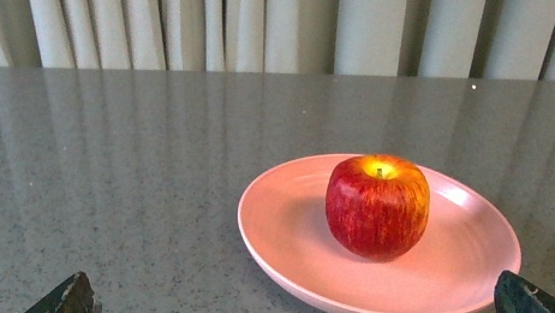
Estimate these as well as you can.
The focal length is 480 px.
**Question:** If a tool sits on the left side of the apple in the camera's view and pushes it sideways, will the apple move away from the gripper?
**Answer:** yes

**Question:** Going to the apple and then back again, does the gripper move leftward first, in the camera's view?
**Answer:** no

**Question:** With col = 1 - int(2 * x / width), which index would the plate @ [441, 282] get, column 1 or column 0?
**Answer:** column 0

